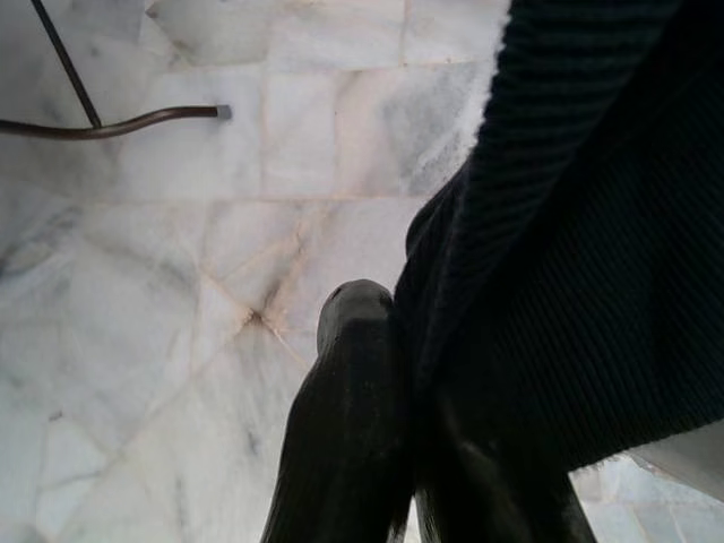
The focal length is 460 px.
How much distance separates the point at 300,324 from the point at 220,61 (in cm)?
54.6

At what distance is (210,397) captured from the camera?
0.778 meters

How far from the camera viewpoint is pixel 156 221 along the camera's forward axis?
0.858 meters

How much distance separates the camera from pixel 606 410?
7.2 centimetres

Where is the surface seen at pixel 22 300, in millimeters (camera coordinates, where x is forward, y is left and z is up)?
(887, 676, -54)

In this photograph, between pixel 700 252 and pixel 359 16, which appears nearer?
pixel 700 252

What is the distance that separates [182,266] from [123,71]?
449 millimetres

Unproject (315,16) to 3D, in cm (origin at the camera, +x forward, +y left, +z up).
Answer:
(86.7, 9.9, 49.0)

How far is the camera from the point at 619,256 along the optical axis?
0.070 meters

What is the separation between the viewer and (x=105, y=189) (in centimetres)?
89.1

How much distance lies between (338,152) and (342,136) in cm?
3.0

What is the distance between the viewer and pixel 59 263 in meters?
0.884

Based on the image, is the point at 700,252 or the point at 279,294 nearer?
the point at 700,252

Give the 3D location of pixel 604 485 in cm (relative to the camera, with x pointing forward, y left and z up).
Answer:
(63.6, -33.3, -29.9)

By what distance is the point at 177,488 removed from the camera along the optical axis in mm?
758

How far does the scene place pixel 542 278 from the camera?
7.7 cm

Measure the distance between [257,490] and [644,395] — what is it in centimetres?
76.8

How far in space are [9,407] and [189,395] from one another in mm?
376

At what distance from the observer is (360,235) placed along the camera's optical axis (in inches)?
30.61

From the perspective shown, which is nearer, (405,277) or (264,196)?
(405,277)

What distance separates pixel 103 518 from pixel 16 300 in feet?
1.483
